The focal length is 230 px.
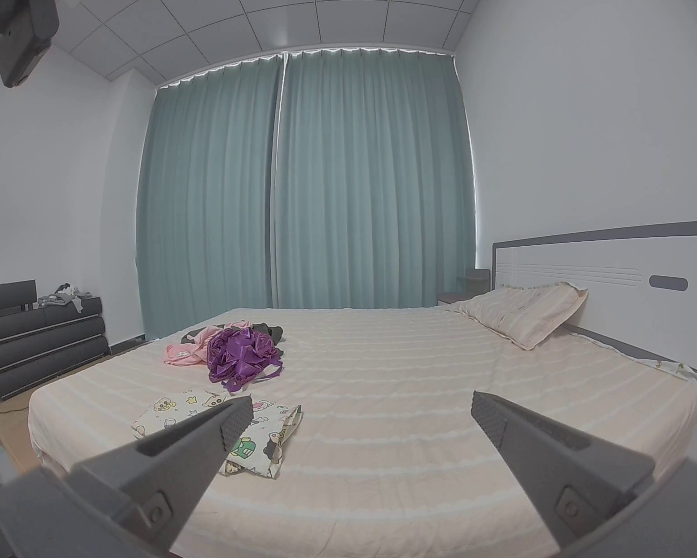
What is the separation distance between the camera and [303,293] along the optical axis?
189.9 cm

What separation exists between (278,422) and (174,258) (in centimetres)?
223.2

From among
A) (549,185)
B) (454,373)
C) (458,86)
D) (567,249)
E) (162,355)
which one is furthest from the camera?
(458,86)

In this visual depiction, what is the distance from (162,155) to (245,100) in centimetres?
102.7

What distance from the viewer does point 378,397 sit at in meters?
0.519

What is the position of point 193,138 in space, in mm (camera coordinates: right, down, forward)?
(-1522, -1374, 1823)

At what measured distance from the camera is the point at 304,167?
182.3cm

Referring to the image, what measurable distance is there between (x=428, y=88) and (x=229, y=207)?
2.129m

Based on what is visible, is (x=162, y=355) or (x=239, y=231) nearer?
(x=162, y=355)

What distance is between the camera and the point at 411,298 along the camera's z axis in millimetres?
1891

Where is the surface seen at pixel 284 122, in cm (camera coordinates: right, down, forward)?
(-56.9, -138.2, 179.5)

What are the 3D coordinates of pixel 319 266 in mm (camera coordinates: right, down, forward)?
(-240, -104, 1881)

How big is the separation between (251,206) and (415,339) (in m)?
1.698

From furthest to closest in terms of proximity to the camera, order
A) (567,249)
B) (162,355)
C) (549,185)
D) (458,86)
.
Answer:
1. (458,86)
2. (549,185)
3. (567,249)
4. (162,355)

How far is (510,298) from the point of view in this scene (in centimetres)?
108.0

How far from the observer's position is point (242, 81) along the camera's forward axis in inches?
69.96

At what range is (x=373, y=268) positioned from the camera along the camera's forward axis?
1871 millimetres

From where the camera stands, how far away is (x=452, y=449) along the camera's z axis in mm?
314

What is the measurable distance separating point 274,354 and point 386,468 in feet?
1.725

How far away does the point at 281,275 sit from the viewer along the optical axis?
1.891 metres

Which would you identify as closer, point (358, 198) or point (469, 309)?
point (469, 309)

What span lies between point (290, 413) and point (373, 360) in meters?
0.372

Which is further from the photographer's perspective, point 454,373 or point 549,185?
point 549,185
